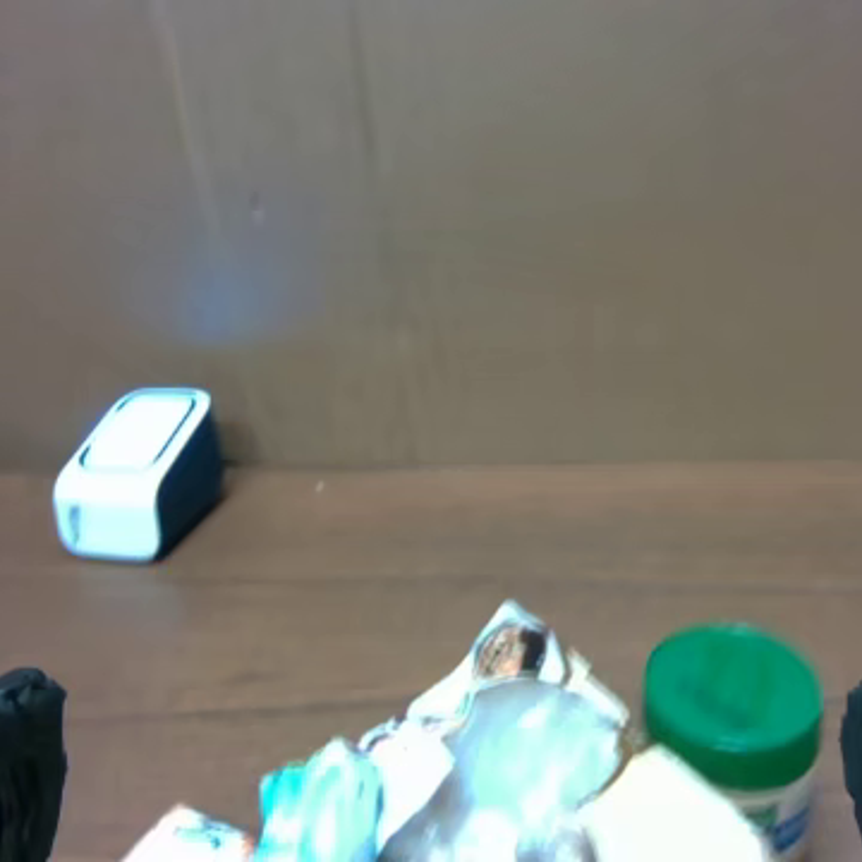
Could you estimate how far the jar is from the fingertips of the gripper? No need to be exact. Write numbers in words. twenty-three centimetres
